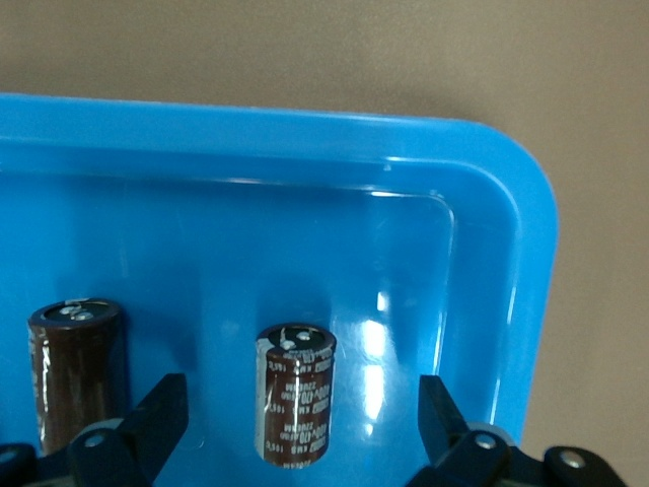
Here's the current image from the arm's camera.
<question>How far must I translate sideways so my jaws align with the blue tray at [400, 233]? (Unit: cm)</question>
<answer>3.9 cm right, approximately.</answer>
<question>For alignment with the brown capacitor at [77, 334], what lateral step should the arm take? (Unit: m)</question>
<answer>Looks like 0.078 m left.</answer>
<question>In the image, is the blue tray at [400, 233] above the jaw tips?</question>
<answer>Yes.</answer>
